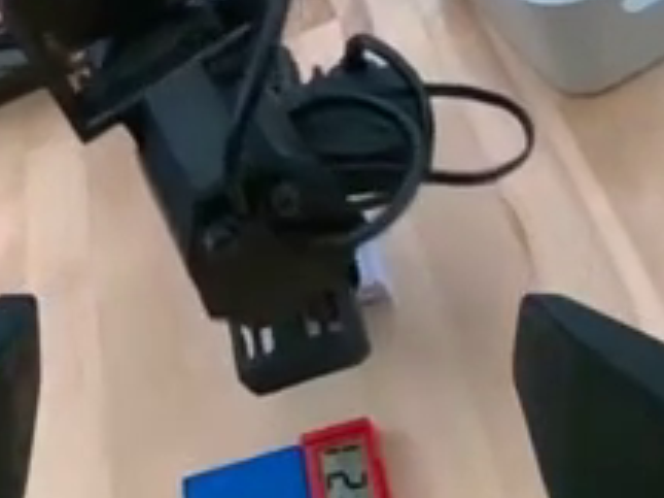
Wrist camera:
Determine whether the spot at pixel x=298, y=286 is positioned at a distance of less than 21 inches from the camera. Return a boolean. True
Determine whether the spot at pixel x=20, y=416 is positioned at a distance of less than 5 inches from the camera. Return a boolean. True
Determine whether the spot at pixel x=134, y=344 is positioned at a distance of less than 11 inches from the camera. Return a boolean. False
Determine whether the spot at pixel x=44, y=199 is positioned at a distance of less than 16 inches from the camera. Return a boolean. False
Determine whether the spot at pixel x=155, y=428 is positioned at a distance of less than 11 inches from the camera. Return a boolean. False
